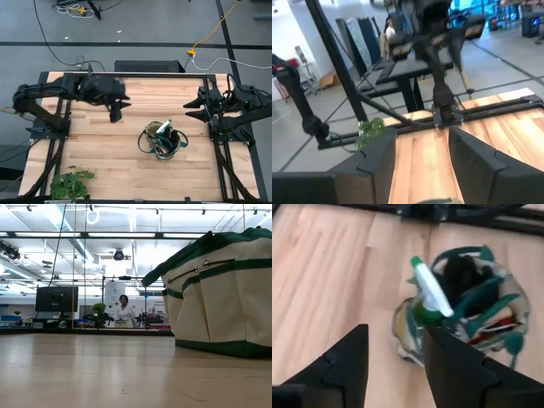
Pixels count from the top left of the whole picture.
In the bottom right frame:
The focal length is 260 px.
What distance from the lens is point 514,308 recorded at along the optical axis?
0.396m

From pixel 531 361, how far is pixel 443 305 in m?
0.254

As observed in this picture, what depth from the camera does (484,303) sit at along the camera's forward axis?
1.332 feet

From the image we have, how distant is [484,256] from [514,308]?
3.71 inches

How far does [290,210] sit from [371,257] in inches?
10.13

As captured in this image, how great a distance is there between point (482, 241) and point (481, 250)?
0.218 metres

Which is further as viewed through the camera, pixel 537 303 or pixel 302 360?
pixel 537 303

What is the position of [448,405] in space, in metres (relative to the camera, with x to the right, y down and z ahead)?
(0.012, 0.030, 0.083)

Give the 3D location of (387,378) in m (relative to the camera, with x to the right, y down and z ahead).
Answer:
(-0.037, 0.125, 0.453)

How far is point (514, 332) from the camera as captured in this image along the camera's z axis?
1.183ft

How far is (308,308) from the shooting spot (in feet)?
1.616

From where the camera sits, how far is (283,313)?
480 millimetres

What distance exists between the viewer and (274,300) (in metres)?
0.490

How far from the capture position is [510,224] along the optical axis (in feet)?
2.126

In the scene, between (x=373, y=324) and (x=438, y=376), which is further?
(x=373, y=324)

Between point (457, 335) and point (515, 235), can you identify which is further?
point (515, 235)

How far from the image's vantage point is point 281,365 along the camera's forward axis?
0.435 m
